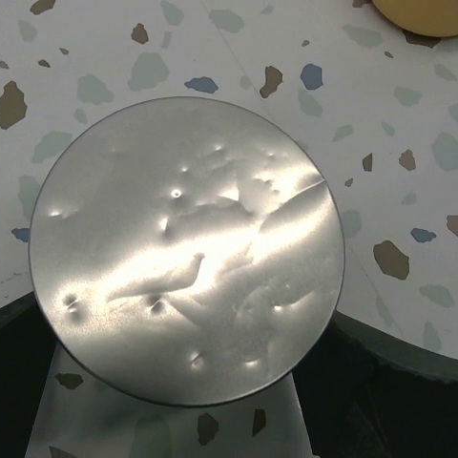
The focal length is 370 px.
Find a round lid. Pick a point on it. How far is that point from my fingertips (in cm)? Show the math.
Where the fingertips would meet: pixel (169, 293), depth ≈ 14.8 cm
Round lid: pixel (187, 255), depth ≈ 8.9 cm
Forward = object depth - fingertip depth = 8.9 - 14.8 = -5.9 cm
Right of the fingertips ≈ 0.7 cm
Down from the fingertips ≈ -1.9 cm
Total distance = √(forward² + right² + down²) = √((-5.9)² + 0.7² + (-1.9)²) = 6.2 cm
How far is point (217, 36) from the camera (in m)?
0.191
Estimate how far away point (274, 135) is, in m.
0.101
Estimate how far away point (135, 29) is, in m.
0.189
